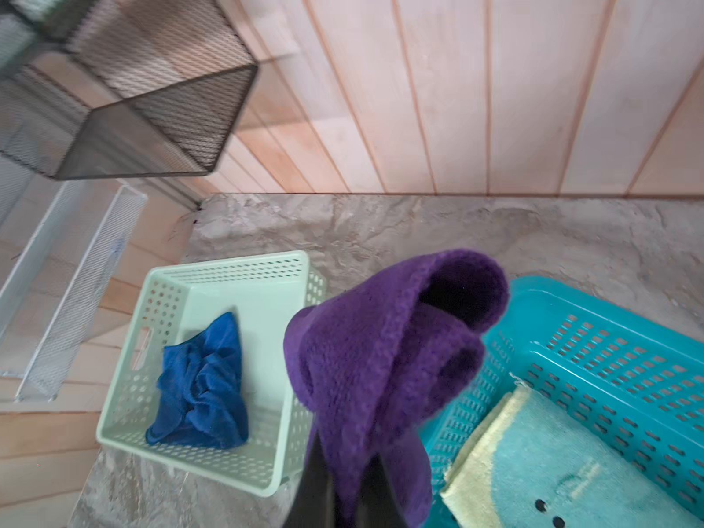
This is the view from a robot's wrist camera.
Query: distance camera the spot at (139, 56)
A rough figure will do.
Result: 338 mm
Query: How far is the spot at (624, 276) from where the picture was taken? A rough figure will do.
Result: 309 mm
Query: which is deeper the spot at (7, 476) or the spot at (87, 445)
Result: the spot at (87, 445)
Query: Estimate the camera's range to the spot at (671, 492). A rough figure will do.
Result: 247 mm
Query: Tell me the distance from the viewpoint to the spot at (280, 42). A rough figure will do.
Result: 292 mm
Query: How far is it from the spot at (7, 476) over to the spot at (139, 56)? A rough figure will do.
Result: 665 mm
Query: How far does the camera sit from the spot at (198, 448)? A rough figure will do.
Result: 398 mm
